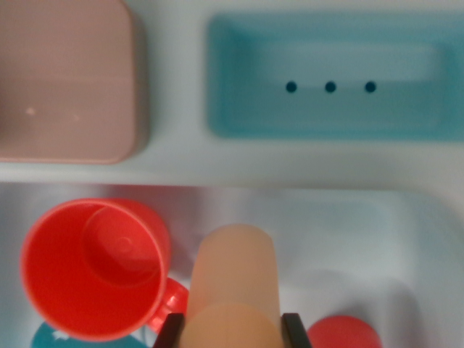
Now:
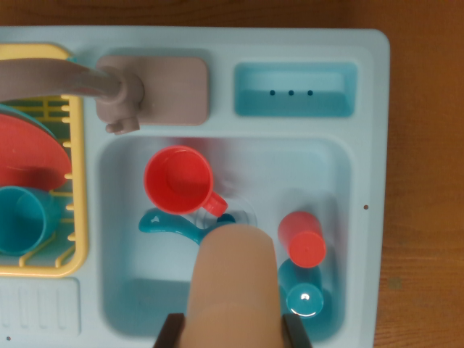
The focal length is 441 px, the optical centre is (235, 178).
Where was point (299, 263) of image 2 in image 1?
out of view
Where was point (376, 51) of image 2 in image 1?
out of view
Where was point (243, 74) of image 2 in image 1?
[231, 45]
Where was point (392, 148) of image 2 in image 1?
out of view
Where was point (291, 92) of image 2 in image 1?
[330, 85]
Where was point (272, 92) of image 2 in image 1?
[291, 85]
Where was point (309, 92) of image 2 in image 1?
[370, 85]
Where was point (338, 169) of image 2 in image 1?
[427, 243]
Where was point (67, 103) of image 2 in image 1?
out of view
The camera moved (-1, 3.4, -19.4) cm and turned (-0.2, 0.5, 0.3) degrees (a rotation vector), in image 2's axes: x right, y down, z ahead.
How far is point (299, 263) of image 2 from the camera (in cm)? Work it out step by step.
Same point in image 1: out of view, so can't triangulate
Estimated depth ≈ 36.3 cm
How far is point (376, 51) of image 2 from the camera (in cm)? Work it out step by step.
Same point in image 1: out of view, so can't triangulate
Estimated depth ≈ 33.3 cm
